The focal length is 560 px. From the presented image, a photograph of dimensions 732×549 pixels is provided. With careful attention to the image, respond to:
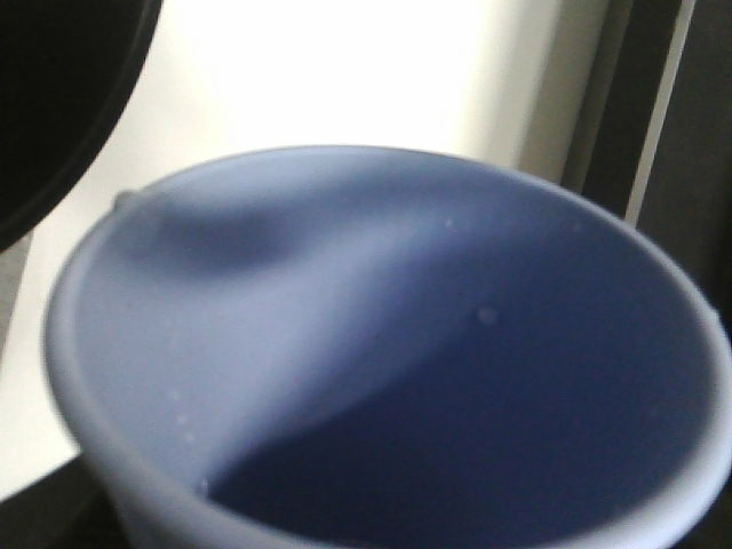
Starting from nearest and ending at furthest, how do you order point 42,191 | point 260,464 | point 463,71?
point 260,464, point 42,191, point 463,71

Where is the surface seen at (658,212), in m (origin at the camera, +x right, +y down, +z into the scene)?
(0.146, -0.026, 0.287)

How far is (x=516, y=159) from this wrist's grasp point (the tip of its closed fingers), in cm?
25.4

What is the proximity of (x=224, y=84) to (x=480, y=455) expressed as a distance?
309mm

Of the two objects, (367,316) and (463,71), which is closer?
(367,316)

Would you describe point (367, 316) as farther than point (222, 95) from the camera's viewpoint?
No

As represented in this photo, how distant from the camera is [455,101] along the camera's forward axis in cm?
33.9

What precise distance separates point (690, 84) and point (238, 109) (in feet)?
0.824

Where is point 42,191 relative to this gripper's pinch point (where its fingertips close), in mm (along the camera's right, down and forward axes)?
(-82, -49, 23)

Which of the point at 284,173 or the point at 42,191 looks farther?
the point at 42,191

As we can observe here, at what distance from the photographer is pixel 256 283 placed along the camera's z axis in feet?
0.336

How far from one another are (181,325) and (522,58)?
11.85 inches

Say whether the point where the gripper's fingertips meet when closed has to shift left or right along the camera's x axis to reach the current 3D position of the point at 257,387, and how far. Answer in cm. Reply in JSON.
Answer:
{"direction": "left", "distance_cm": 2.2}

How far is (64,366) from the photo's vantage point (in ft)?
0.227

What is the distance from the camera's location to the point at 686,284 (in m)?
0.076

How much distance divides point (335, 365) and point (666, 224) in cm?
24.1

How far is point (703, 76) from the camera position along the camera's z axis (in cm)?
28.5

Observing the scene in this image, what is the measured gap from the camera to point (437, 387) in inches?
4.43

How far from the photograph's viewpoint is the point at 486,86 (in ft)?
1.105

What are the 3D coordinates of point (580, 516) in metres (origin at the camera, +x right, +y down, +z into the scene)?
(0.026, 0.031, 0.069)

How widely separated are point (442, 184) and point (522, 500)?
52 mm

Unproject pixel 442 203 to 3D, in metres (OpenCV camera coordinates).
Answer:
(0.013, -0.011, 0.101)

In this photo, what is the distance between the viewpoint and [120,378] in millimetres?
79

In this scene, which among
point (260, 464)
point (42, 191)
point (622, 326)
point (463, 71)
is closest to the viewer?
point (622, 326)

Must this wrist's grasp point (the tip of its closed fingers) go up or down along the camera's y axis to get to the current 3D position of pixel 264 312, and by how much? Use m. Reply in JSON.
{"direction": "up", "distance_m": 0.022}

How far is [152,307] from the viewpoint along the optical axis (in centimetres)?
8.7

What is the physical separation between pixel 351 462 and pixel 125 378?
5.2 centimetres
